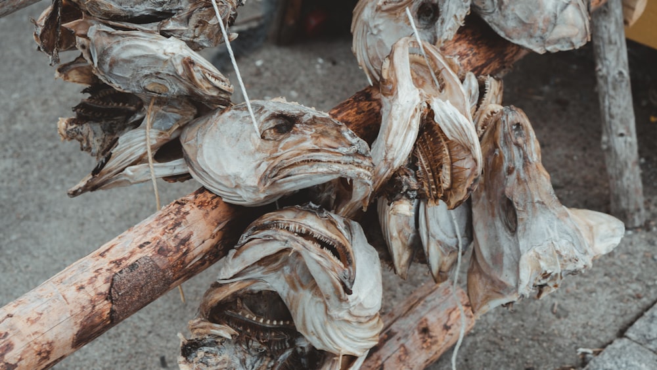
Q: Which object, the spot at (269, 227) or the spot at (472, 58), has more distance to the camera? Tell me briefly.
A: The spot at (472, 58) is deeper.
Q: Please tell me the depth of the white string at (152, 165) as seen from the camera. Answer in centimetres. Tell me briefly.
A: The camera is 104.6 centimeters from the white string at (152, 165).
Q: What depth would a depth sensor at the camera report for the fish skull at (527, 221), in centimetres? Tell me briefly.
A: 108.0 centimeters, roughly.
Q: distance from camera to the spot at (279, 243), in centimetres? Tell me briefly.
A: I'd say 98.2 centimeters.
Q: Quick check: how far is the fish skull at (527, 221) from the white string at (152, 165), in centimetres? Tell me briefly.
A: Straight line: 39.3 centimeters.
